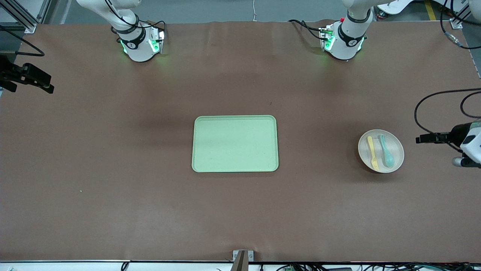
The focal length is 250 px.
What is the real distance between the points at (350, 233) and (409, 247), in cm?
22.4
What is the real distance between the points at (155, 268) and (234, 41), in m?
1.13
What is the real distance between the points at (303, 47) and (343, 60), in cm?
21.7
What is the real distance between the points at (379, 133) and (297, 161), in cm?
40.1
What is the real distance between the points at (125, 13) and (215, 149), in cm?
70.5
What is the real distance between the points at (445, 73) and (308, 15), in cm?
154.3
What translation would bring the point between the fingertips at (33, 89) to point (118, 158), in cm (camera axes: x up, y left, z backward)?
-22.2, 1.5, -48.0
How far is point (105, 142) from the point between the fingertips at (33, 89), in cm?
53.5
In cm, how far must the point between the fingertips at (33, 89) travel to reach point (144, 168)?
54.2
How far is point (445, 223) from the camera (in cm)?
99.0
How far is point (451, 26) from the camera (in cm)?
137.8
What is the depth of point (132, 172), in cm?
110.0
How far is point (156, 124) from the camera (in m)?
1.18
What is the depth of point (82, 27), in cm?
138.7
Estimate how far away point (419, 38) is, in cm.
133.1
